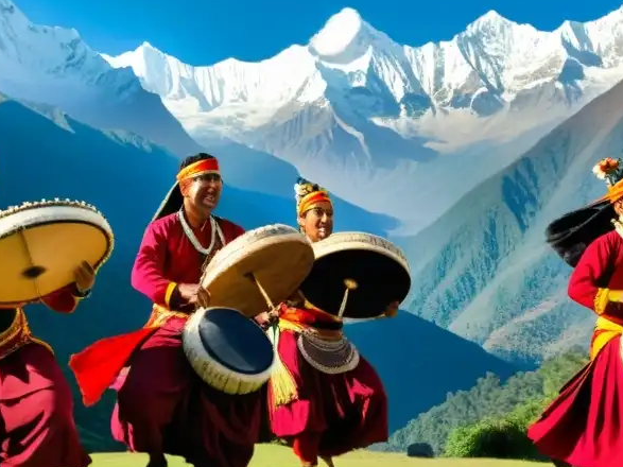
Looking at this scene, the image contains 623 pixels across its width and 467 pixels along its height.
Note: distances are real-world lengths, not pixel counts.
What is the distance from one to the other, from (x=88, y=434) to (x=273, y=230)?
44.8m

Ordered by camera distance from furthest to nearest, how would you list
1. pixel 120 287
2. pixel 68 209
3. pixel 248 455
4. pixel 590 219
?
pixel 120 287 → pixel 590 219 → pixel 248 455 → pixel 68 209

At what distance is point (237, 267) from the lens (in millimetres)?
5144

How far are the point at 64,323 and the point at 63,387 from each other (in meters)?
63.0

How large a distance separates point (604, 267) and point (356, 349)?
1844mm

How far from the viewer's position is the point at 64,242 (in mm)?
4454

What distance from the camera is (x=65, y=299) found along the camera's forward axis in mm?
4824

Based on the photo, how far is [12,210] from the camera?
4217mm

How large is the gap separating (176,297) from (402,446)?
218 ft

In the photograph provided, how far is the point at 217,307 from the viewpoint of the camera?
517cm

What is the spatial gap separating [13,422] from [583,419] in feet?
10.9

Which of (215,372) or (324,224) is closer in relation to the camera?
(215,372)

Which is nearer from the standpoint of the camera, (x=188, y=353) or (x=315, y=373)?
(x=188, y=353)

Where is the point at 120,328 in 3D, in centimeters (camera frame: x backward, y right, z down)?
(-7055, -1369, 680)

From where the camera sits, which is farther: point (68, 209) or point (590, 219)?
point (590, 219)

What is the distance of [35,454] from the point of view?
4.41 metres

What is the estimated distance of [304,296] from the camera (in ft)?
22.1

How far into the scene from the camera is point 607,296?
5711 millimetres

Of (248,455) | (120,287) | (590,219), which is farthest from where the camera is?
(120,287)

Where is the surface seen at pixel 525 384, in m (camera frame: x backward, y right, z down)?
(-65.63, 14.04, 9.90)

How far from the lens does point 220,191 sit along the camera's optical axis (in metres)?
5.70

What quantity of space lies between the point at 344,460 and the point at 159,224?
4116 mm

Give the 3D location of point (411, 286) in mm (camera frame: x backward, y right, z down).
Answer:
(-7013, 702, 370)
